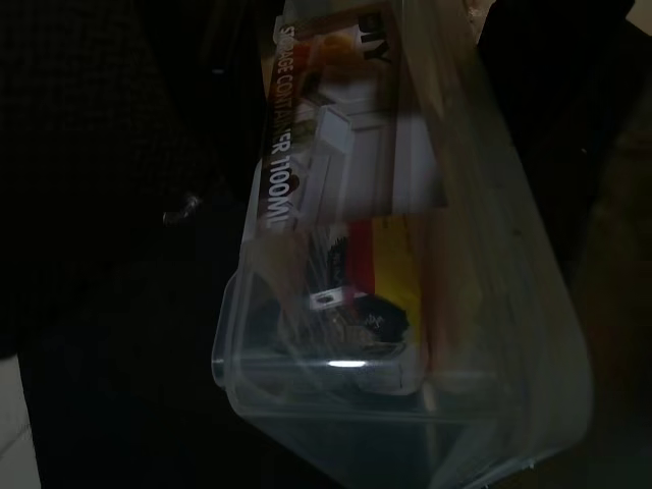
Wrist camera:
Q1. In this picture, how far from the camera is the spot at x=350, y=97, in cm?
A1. 9.1 cm

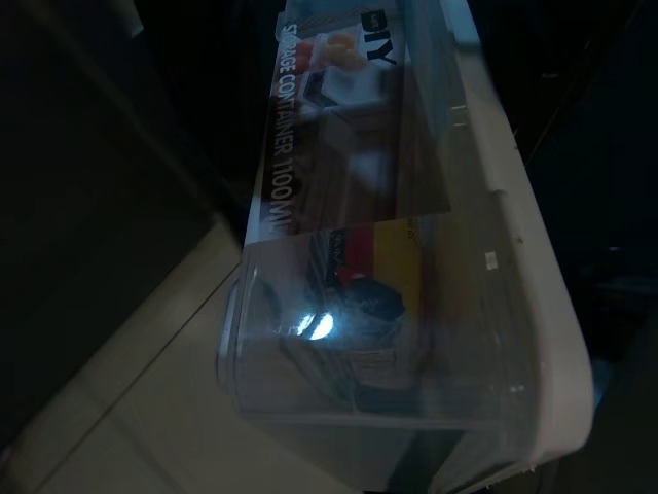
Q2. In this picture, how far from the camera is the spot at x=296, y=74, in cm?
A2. 9.5 cm

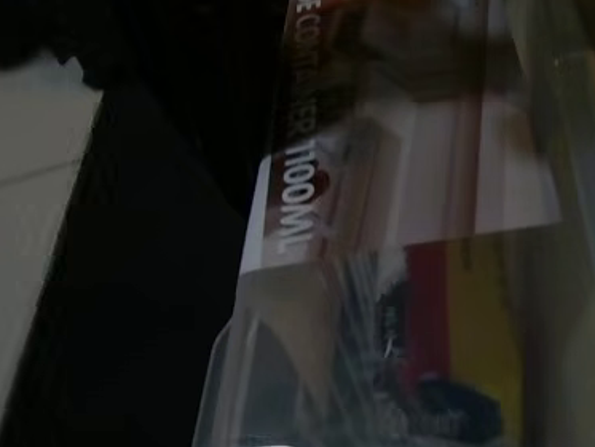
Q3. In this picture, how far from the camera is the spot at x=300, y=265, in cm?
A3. 7.6 cm

